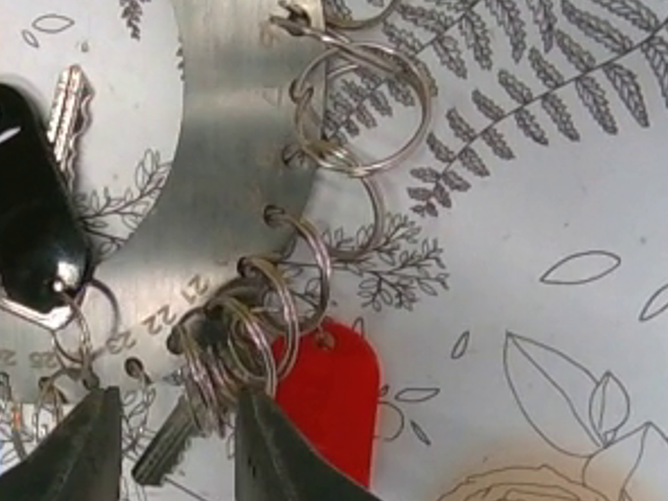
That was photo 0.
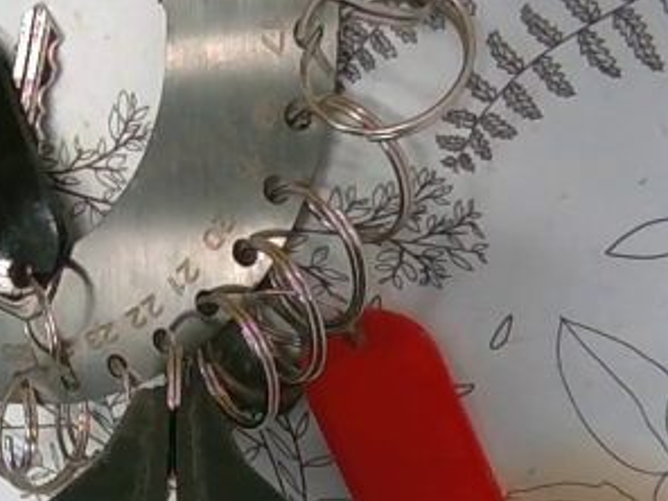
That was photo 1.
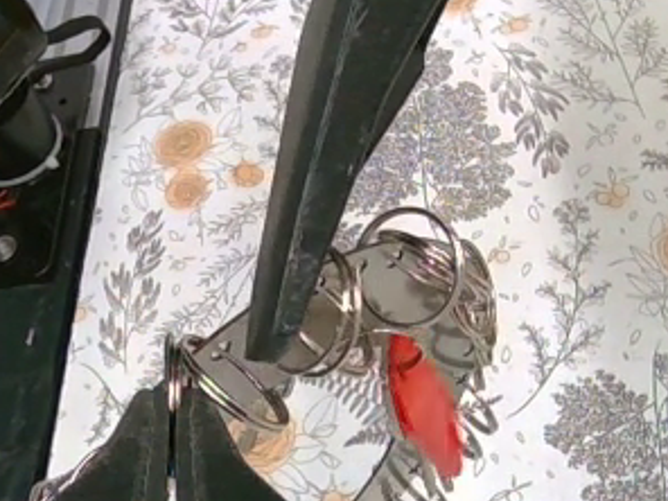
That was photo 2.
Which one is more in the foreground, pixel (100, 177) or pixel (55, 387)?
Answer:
I'd say pixel (55, 387).
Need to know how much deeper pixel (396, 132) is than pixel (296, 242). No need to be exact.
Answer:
Pixel (396, 132) is farther by 42 cm.
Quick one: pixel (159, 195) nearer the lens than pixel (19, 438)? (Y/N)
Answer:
N
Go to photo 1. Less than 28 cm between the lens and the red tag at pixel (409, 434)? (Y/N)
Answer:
Y
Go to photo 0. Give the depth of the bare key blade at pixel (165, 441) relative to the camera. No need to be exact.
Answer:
I'd estimate 18 cm.
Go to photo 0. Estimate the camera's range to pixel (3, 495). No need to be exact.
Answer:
Approximately 9 cm.
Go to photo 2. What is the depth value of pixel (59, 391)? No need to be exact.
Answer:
It's 48 cm away.
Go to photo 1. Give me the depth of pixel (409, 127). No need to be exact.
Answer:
It's about 13 cm away.
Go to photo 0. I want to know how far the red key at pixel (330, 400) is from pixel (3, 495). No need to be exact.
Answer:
Approximately 9 cm.
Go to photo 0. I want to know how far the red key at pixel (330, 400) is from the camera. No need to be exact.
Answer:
17 cm.
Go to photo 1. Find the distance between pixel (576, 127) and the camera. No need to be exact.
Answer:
It's 12 cm away.
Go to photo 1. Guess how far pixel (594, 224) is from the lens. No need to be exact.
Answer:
It's 13 cm away.
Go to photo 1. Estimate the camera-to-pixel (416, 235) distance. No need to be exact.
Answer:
Pixel (416, 235) sits about 13 cm away.
